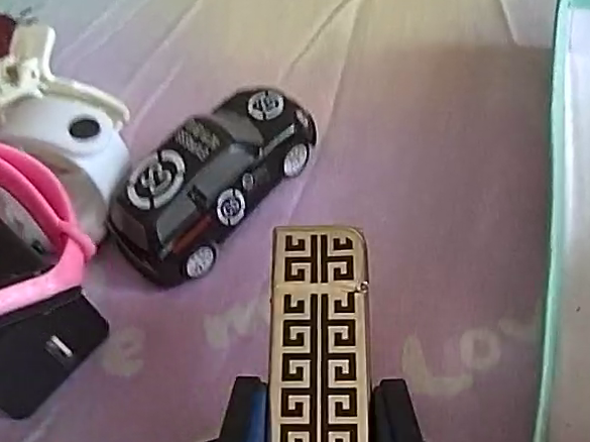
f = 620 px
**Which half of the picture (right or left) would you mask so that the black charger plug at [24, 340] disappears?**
left

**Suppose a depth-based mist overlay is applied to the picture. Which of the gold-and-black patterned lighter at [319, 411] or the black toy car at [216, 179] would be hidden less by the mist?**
the gold-and-black patterned lighter

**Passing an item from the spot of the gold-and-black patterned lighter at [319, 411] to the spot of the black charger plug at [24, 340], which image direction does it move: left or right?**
left

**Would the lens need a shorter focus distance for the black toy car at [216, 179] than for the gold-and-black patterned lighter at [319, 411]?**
no

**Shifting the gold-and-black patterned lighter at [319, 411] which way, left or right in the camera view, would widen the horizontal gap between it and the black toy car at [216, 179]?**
right

